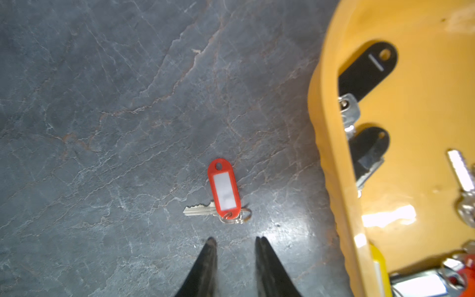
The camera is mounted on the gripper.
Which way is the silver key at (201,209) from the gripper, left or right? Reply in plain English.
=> Compared with the jaws, the silver key at (201,209) is off to the left.
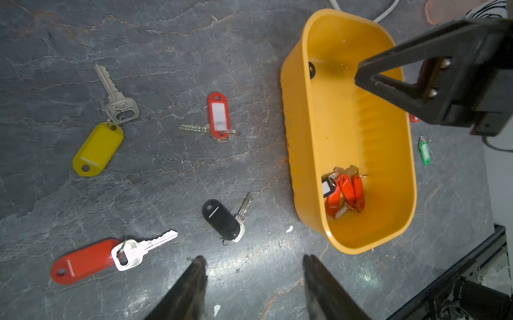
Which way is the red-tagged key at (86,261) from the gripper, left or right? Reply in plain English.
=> Compared with the jaws, the red-tagged key at (86,261) is off to the left.
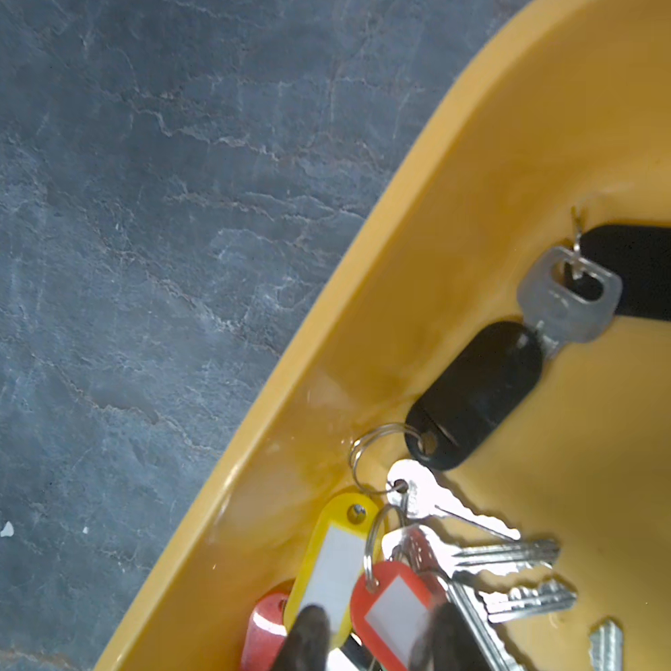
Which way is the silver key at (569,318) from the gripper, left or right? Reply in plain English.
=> Compared with the jaws, the silver key at (569,318) is off to the right.
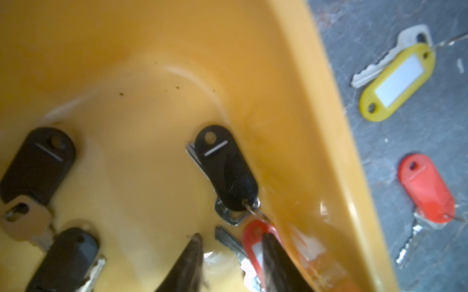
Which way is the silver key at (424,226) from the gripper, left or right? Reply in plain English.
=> Compared with the jaws, the silver key at (424,226) is off to the right.
